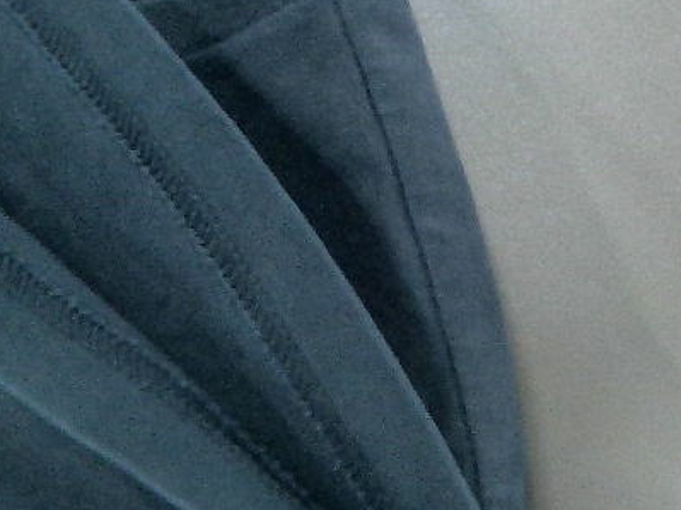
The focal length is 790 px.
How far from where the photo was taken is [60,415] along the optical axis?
16.2 centimetres

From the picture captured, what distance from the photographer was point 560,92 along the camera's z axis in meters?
0.178

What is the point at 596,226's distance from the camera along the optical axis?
176 millimetres

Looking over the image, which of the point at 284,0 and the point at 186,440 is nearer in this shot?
the point at 186,440

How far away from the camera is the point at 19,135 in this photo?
0.171 m

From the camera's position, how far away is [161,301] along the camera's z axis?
16.3 cm

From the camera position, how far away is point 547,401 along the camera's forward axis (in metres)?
0.177

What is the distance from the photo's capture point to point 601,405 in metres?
0.175

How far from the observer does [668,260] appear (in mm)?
174

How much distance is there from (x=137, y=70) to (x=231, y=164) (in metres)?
0.027

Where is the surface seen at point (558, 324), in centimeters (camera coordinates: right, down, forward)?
(5.0, 1.6, 17.7)

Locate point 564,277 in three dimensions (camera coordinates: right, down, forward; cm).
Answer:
(5.1, 0.5, 17.7)

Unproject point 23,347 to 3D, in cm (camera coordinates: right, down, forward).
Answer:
(-6.3, 1.9, 16.3)

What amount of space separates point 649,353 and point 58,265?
0.129 metres

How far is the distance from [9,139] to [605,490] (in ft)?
0.495

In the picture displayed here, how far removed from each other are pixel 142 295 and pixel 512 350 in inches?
3.24

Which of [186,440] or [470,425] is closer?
[186,440]

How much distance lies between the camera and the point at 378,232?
0.171 meters

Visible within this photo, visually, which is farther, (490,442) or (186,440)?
(490,442)

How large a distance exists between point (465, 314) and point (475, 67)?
0.057m

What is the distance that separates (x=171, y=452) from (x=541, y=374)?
83mm
